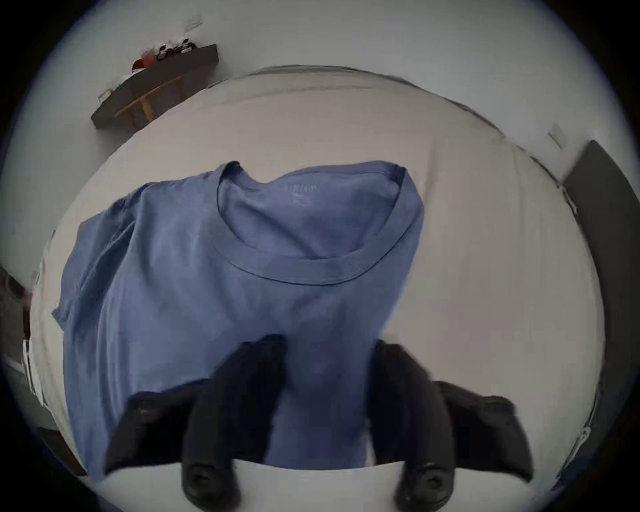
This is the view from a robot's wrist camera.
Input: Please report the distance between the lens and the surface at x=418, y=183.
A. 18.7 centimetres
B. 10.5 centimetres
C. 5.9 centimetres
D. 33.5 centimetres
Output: A.
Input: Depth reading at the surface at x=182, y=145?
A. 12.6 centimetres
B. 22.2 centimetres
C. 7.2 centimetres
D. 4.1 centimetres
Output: B.
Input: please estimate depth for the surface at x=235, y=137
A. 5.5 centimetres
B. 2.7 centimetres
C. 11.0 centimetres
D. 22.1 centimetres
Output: D.
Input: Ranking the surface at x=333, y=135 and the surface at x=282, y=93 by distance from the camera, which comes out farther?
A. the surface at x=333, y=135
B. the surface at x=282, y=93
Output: B.
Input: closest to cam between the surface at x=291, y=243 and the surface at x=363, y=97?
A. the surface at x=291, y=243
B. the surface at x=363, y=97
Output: A.
